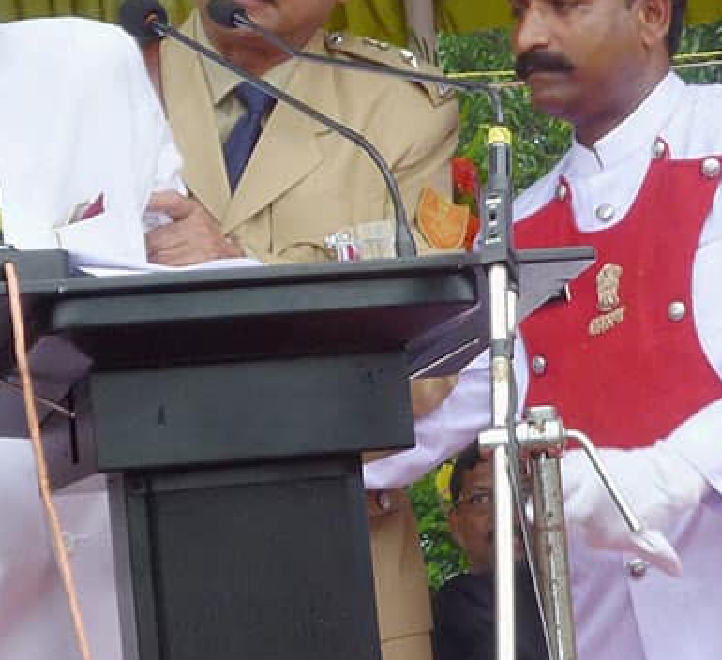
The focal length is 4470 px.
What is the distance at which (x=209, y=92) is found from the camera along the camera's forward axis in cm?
706

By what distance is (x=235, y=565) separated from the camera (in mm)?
4340

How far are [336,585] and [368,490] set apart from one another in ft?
7.52

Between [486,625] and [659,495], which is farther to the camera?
[486,625]

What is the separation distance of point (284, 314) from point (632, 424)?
234 centimetres

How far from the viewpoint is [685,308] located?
6484 millimetres

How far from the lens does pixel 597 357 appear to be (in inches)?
260

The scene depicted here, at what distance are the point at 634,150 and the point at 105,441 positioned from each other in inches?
106

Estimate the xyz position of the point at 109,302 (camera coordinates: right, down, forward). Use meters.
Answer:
(-0.23, -0.03, 4.14)

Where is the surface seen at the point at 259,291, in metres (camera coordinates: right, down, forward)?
(-0.09, -0.04, 4.18)

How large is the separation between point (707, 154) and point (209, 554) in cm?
249

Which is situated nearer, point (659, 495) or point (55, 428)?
point (55, 428)

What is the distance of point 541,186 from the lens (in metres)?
7.24

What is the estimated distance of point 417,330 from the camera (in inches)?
177

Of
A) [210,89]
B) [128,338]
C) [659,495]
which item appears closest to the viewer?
[128,338]

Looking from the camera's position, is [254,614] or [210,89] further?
[210,89]

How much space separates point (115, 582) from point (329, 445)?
28.3 inches

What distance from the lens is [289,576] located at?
4.35 metres

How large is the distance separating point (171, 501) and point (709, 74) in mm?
13720

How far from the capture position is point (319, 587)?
4.36 metres

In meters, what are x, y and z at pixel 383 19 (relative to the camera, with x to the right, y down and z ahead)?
(0.06, -0.77, 11.03)

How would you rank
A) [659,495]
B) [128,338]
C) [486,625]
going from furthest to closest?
[486,625], [659,495], [128,338]

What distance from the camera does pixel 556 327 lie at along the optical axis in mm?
6781
